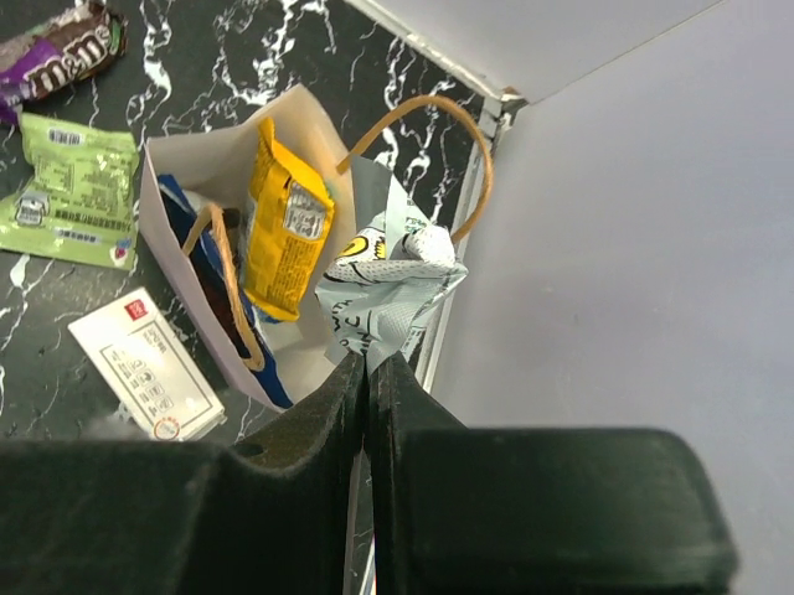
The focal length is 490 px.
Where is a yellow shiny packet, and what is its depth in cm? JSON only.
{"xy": [288, 216], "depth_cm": 28.4}
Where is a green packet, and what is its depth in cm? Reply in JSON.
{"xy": [70, 213], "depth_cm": 34.8}
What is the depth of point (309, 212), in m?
0.28
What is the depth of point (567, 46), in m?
0.53
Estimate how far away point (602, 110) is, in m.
0.51
